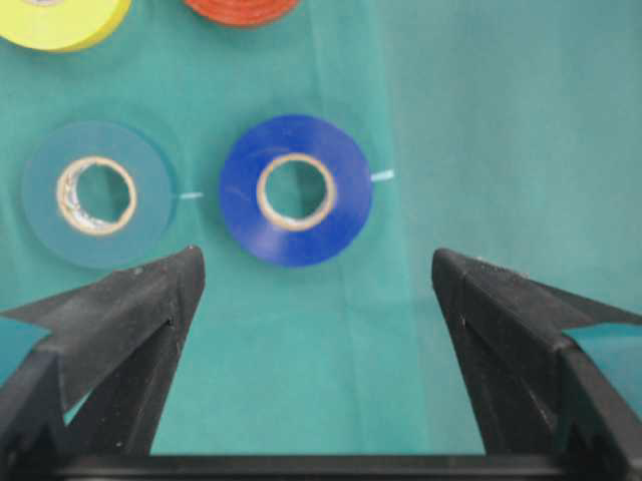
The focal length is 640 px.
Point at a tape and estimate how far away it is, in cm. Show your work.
Location: (279, 239)
Edge pixels: (219, 190), (371, 190)
Size in the image = 371 − 219 = 152 px
Physical size ≈ 7.5 cm
Depth = focal length × physical size ÷ size in the image = 640 × 7.5 ÷ 152 = 31.6 cm
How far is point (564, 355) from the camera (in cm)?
8.5
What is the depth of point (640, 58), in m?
0.340
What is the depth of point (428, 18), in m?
0.329
